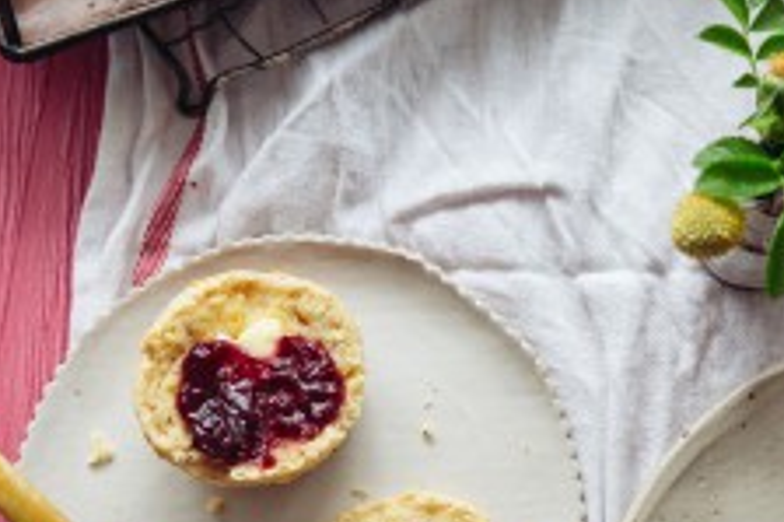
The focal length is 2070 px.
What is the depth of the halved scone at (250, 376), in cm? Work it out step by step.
Edges: (137, 375), (366, 374)
True span: about 7.3 cm
Span in pixels = sqrt((366 - 137)^2 + (375 - 374)^2) = 229 px
Distance = focal length * true span / span in pixels = 2070 * 7.3 / 229 = 66.0 cm
